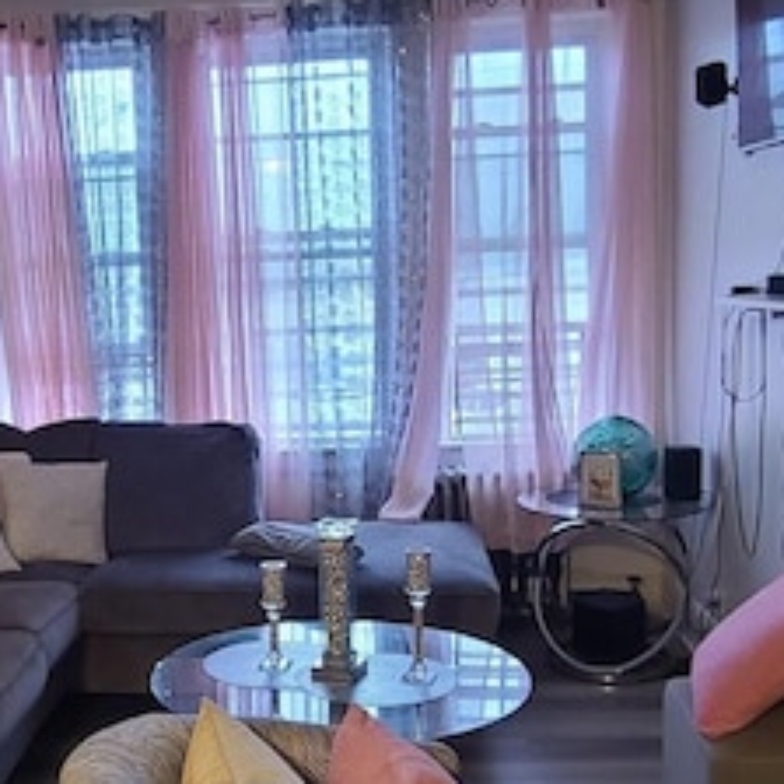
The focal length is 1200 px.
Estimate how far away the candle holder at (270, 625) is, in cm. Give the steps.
Edge pixels: (272, 560), (272, 676)
Real size ≈ 29.7 cm
Apparent size = 676 − 560 = 116 px
Distance = focal length × real size ÷ apparent size = 1200 × 29.7 ÷ 116 = 307.2 cm
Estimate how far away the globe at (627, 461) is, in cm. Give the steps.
Edge pixels: (618, 414), (618, 508)
Real size ≈ 31.7 cm
Apparent size = 508 − 414 = 94 px
Distance = focal length × real size ÷ apparent size = 1200 × 31.7 ÷ 94 = 404.7 cm
